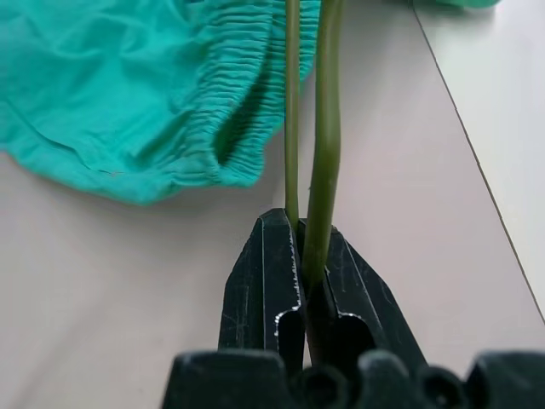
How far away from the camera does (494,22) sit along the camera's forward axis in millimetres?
302

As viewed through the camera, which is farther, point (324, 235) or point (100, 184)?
point (100, 184)

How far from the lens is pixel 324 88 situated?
0.058 m

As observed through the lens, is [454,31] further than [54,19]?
Yes

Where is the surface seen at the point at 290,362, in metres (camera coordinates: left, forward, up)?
(-0.004, 0.060, -0.028)

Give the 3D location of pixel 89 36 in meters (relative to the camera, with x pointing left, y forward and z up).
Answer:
(0.100, 0.187, 0.094)

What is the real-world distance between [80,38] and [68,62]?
17 millimetres

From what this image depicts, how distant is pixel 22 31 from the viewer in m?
0.181

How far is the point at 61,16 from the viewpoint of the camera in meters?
0.189

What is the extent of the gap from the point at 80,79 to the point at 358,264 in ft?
0.587

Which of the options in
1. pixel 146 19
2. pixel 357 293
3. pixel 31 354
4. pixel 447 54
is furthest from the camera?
pixel 447 54

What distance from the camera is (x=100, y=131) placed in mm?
164

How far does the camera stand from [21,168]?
6.46 inches

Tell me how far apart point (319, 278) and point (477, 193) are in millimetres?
210

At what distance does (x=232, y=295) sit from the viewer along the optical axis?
0.208 ft

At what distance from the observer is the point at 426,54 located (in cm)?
26.3

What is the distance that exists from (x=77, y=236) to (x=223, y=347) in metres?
0.133

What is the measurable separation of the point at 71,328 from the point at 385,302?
14.5 cm

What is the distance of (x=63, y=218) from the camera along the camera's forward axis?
16.1 centimetres

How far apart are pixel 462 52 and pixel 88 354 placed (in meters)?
0.333

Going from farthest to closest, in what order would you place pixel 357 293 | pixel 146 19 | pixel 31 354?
1. pixel 146 19
2. pixel 31 354
3. pixel 357 293

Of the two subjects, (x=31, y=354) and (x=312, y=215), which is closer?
(x=312, y=215)

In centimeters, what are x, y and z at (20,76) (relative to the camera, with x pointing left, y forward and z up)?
(13.1, 17.5, 6.7)
